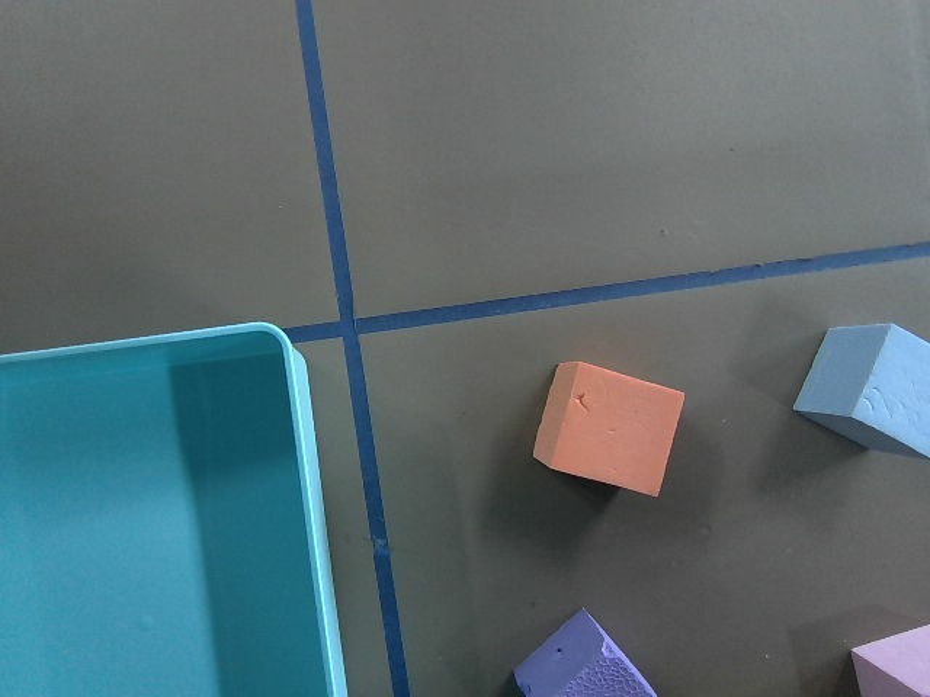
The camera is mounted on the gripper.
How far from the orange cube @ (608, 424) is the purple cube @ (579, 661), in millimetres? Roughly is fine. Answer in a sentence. They're about 133 millimeters apart.
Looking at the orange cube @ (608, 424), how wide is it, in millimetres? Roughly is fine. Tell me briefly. Looks like 73 millimeters.
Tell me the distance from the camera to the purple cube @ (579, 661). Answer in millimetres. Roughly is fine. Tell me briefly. Looks like 375 millimeters.
